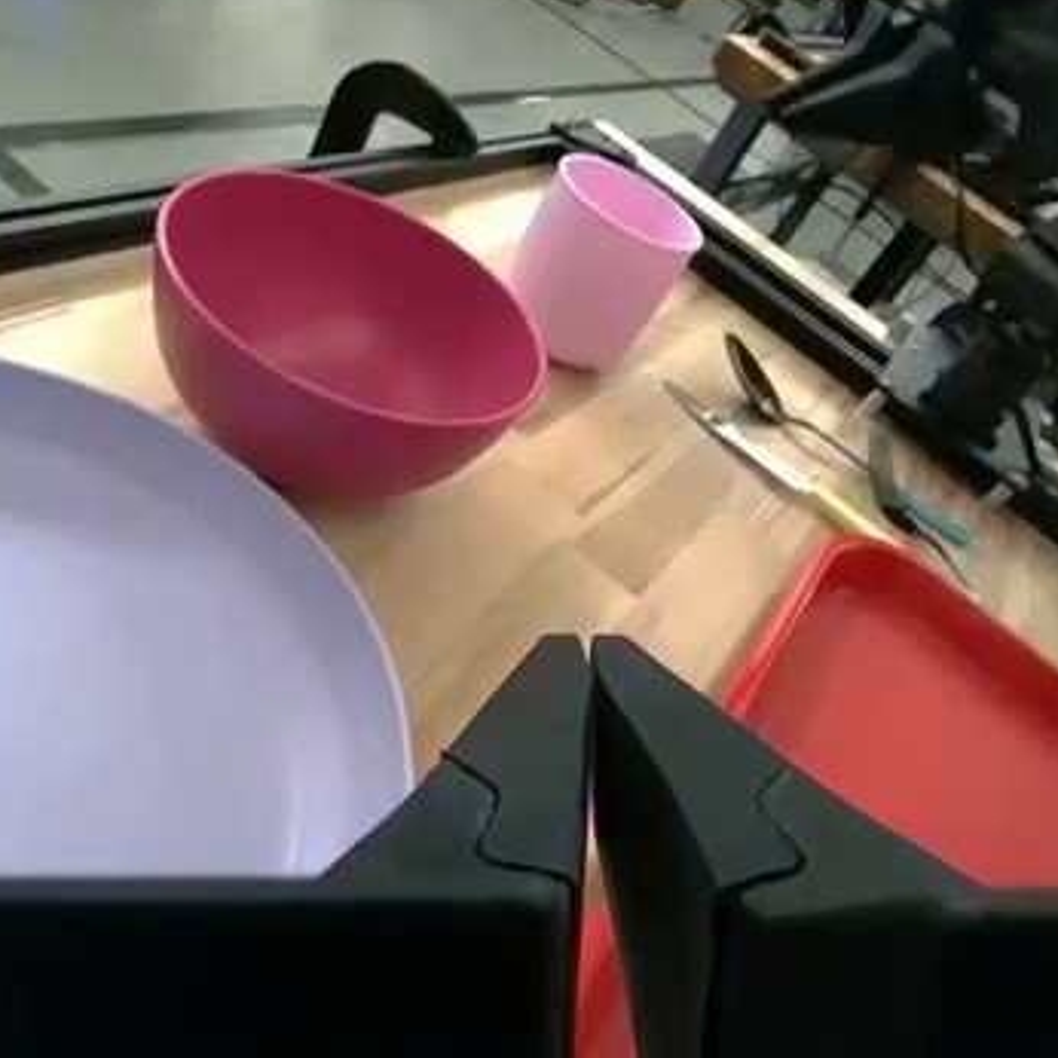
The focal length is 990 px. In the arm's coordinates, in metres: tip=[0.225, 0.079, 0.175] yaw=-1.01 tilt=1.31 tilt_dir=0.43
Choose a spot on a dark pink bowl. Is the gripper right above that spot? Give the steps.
Dark pink bowl: at (350, 337)
Spot straight below the gripper: below the picture
Error right in the picture ≈ -0.022 m
Error up in the picture ≈ 0.316 m
Picture right, in the arm's axes = (cos(yaw), sin(yaw)) = (cos(-1.01), sin(-1.01)) = (0.532, -0.847)
Picture up, in the arm's axes = (-sin(yaw), cos(yaw)) = (0.847, 0.532)
Move = error right × picture right + error up × picture up = -0.022 × (0.532, -0.847) + 0.316 × (0.847, 0.532) = (0.256, 0.187) m
New position = tip + move = (0.225, 0.079) + (0.256, 0.187) = (0.481, 0.266) m
Length of the move = √(0.256² + 0.187²) = 0.317 m
Lined up (within 0.02 m)? 0.317 ≥ 0.02, so no
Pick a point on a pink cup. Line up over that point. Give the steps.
Pink cup: at (613, 243)
Spot straight below the gripper: below the picture
Error right in the picture ≈ 0.084 m
Error up in the picture ≈ 0.407 m
Picture right, in the arm's axes = (cos(yaw), sin(yaw)) = (cos(-1.01), sin(-1.01)) = (0.532, -0.847)
Picture up, in the arm's axes = (-sin(yaw), cos(yaw)) = (0.847, 0.532)
Move = error right × picture right + error up × picture up = 0.084 × (0.532, -0.847) + 0.407 × (0.847, 0.532) = (0.389, 0.145) m
New position = tip + move = (0.225, 0.079) + (0.389, 0.145) = (0.614, 0.224) m
Length of the move = √(0.389² + 0.145²) = 0.415 m
Lined up before the move (within 0.02 m)? 0.415 ≥ 0.02, so no
